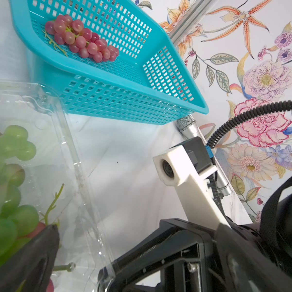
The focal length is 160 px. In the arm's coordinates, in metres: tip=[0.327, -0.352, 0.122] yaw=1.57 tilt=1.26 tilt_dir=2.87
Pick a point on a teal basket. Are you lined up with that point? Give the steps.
Teal basket: pixel (123, 96)
Spot straight below the gripper: (65, 256)
Gap right in the image ≈ 0.001 m
Gap up in the image ≈ 0.160 m
Image right, in the arm's axes = (cos(yaw), sin(yaw)) = (cos(1.57), sin(1.57)) = (0.001, 1.000)
Image up, in the arm's axes = (-sin(yaw), cos(yaw)) = (-1.000, 0.001)
Move = gap right × image right + gap up × image up = 0.001 × (0.001, 1.000) + 0.160 × (-1.000, 0.001) = (-0.160, 0.001) m
Goal = tip + move = (0.327, -0.352) + (-0.160, 0.001) = (0.167, -0.351) m
Distance to move = √((-0.160)² + 0.001²) = 0.160 m
Lined up (within 0.02 m)? 0.160 ≥ 0.02, so no
